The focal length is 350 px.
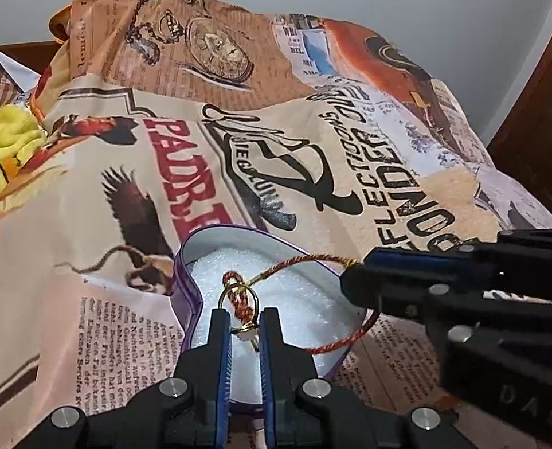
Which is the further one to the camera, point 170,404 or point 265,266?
point 265,266

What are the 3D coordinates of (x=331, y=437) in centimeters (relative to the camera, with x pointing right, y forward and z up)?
(1.2, 6.3, -4.4)

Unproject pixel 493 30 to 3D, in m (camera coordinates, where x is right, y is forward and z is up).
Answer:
(1.231, 1.458, 1.067)

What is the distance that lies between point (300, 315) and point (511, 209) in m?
0.33

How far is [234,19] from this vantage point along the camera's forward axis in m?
0.63

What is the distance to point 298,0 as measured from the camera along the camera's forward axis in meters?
1.24

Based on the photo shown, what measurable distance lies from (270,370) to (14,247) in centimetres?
16.3

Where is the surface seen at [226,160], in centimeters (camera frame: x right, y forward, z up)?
(-3.7, 25.8, 4.8)

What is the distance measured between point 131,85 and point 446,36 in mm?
1709

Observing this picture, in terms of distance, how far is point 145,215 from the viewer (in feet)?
0.66

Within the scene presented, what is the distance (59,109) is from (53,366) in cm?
30.4

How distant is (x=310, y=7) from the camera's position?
1.27m

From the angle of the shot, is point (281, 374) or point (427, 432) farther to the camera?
point (281, 374)

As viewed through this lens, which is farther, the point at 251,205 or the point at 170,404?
the point at 251,205

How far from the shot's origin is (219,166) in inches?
9.95

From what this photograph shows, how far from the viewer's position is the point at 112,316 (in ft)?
0.50

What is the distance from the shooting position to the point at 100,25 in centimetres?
38.4

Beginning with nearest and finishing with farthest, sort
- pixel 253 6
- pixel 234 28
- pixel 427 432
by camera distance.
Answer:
pixel 427 432 → pixel 234 28 → pixel 253 6

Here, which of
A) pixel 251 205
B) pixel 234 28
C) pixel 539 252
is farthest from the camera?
pixel 234 28

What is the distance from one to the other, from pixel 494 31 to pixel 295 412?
2.17 metres

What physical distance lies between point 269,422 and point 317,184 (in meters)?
0.21

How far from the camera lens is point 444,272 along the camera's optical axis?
12.7cm

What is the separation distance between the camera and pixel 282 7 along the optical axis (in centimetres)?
124.5
